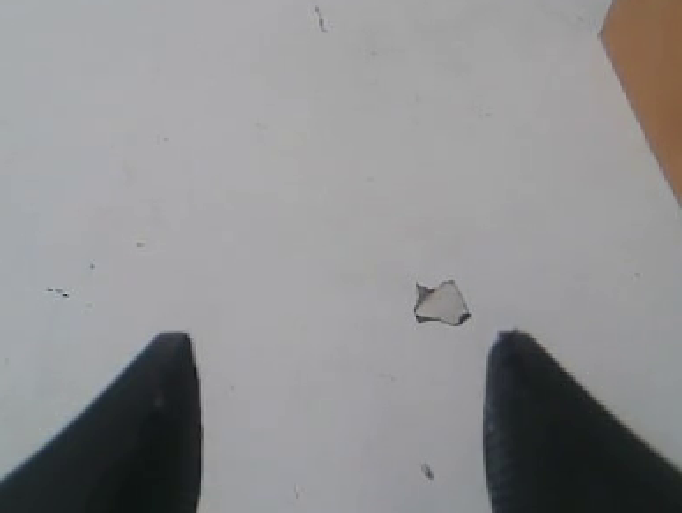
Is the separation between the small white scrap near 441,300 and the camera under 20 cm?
nope
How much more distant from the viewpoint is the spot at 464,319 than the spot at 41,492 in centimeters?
about 25.7 cm
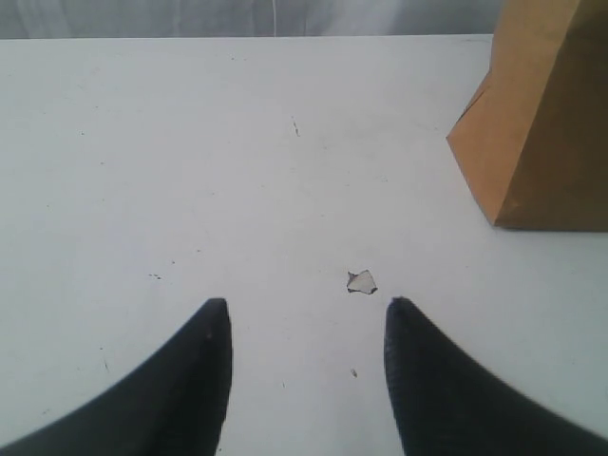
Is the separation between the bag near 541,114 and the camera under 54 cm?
yep
